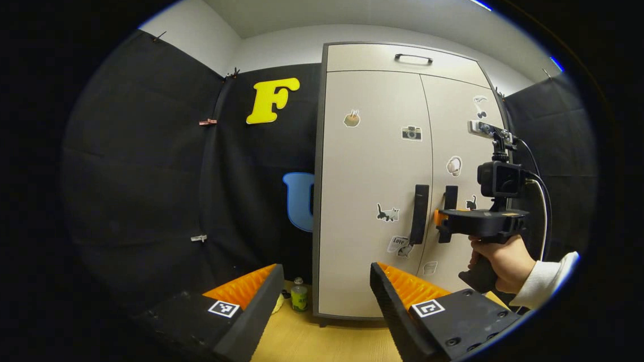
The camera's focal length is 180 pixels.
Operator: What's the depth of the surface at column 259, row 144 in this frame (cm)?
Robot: About 89.2 centimeters.
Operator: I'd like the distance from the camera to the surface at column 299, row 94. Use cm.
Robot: About 87.5 centimeters.
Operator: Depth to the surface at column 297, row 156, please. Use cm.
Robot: About 86.5 centimeters.
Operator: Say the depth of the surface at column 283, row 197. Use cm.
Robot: About 87.7 centimeters.
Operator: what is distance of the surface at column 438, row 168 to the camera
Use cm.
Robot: About 35.5 centimeters.
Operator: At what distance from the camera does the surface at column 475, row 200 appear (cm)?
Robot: About 32.6 centimeters.
